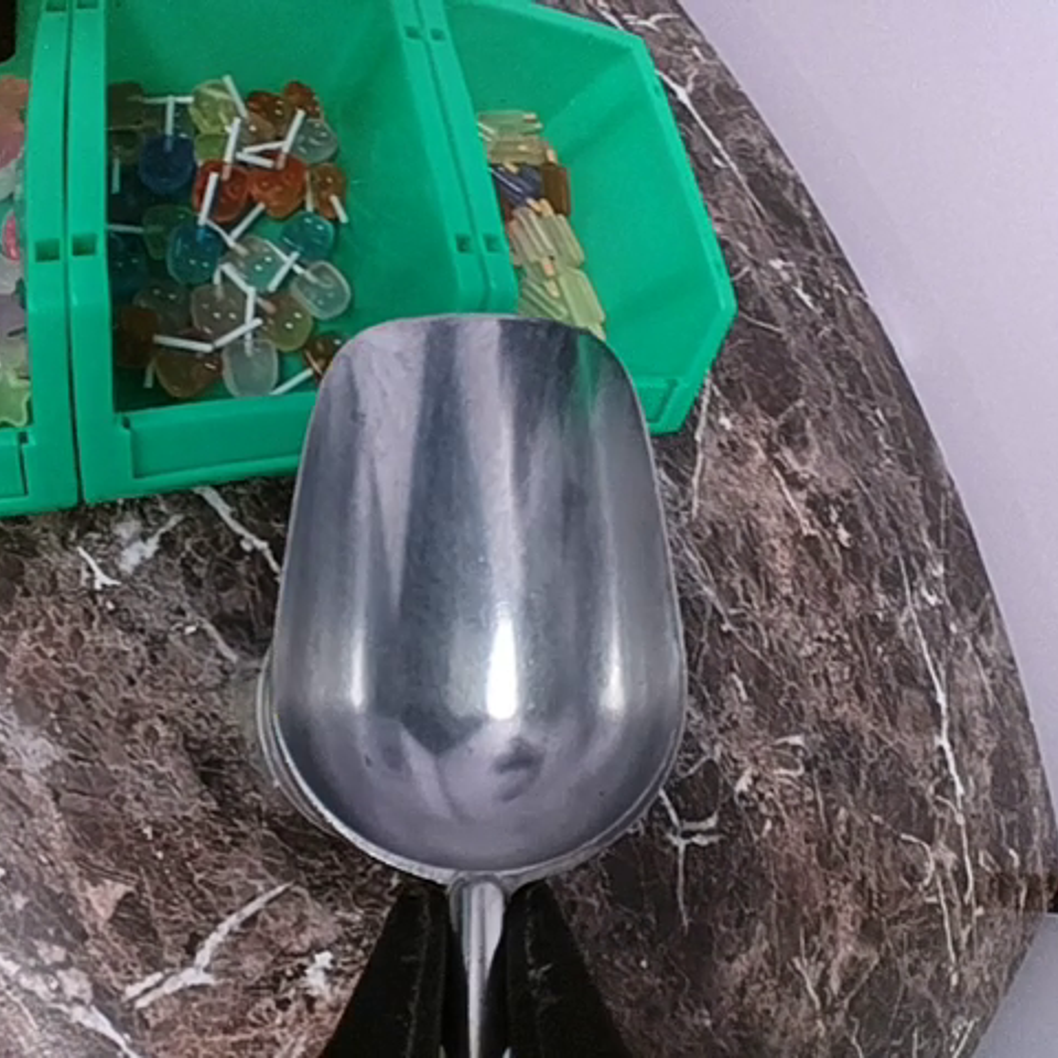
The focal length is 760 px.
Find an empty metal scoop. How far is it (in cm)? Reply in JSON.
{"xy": [470, 596], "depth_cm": 10.2}
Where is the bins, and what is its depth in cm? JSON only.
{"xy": [51, 452], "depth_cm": 18.4}
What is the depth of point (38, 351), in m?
0.17
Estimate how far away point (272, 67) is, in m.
0.25
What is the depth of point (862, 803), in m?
0.38
